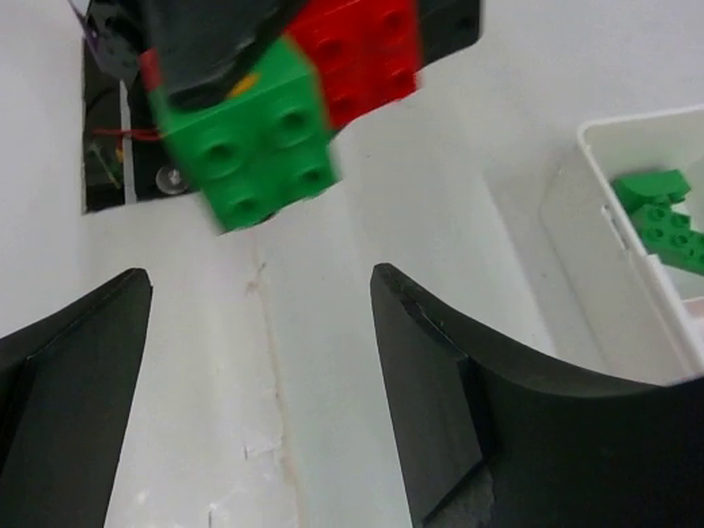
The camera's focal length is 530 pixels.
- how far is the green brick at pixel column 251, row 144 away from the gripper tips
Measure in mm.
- approximately 51 mm
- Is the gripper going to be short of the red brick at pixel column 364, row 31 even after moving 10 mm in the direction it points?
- yep
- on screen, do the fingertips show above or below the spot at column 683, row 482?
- above
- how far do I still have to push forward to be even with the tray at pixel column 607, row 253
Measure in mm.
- approximately 109 mm
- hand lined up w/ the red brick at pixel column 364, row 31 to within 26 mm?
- nope
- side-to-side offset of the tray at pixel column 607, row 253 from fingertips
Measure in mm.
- 213 mm to the right
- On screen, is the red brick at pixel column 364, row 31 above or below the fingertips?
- above
